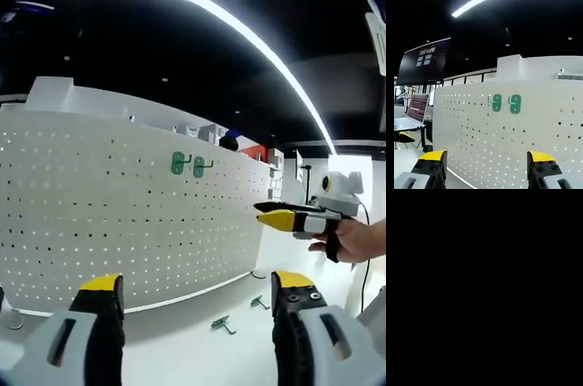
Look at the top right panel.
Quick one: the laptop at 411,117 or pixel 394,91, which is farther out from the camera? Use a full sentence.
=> Given pixel 394,91 and the laptop at 411,117, the farther one from the lens is pixel 394,91.
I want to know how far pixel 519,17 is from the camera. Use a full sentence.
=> Looking through the camera, pixel 519,17 is about 1.78 m away.
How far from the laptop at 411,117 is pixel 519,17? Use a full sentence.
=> Taking depth into account, pixel 519,17 and the laptop at 411,117 are 2.51 m apart.
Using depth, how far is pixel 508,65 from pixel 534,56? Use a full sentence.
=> Between pixel 508,65 and pixel 534,56, the distance is 0.81 m.
